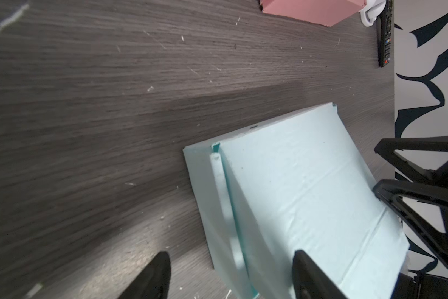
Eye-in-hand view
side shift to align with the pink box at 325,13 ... right by 11.4 centimetres
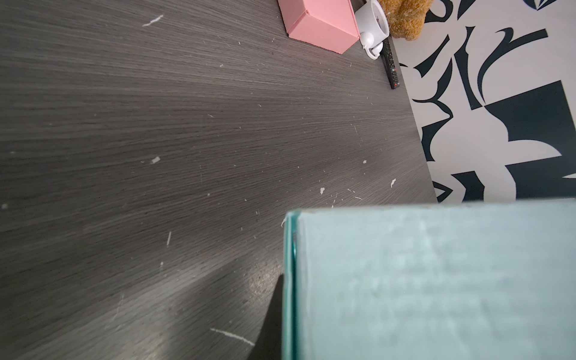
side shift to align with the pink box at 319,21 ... right by 3.6 centimetres
